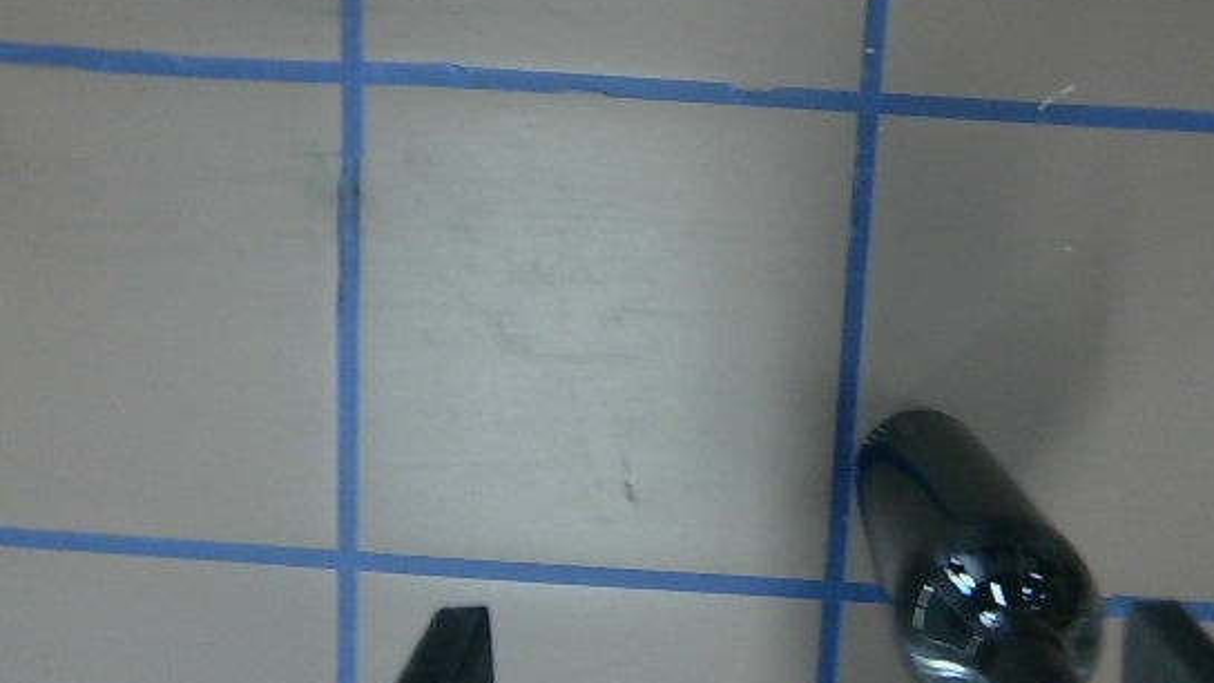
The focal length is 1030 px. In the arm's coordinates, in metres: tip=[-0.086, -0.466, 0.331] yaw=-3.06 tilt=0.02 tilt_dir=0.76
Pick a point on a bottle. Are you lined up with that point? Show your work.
Bottle: at (983, 601)
Spot straight below the gripper: (758, 293)
Offset right in the picture: about 0.069 m
Offset up in the picture: about -0.076 m
Picture right, in the arm's axes = (cos(yaw), sin(yaw)) = (cos(-3.06), sin(-3.06)) = (-0.997, -0.082)
Picture up, in the arm's axes = (-sin(yaw), cos(yaw)) = (0.082, -0.997)
Move = offset right * picture right + offset up * picture up = 0.069 * (-0.997, -0.082) + (-0.076) * (0.082, -0.997) = (-0.075, 0.070) m
Target = tip + move = (-0.086, -0.466) + (-0.075, 0.070) = (-0.161, -0.396) m
Length of the move = sqrt((-0.075)^2 + 0.070^2) = 0.103 m
Lined up (within 0.02 m)? 0.103 >= 0.02, so no
